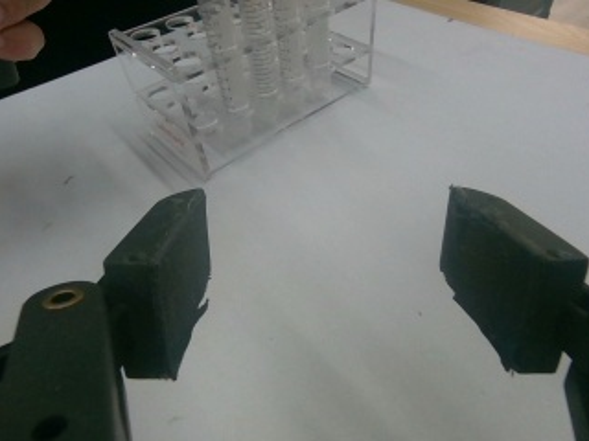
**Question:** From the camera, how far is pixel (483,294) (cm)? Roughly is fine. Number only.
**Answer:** 9

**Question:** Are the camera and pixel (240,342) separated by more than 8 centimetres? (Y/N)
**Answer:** Y.

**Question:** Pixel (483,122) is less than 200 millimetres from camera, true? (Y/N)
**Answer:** N.

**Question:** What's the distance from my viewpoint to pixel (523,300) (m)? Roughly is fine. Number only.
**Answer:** 0.07

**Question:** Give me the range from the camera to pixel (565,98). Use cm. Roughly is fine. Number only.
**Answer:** 28

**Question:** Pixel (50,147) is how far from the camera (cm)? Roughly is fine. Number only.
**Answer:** 29

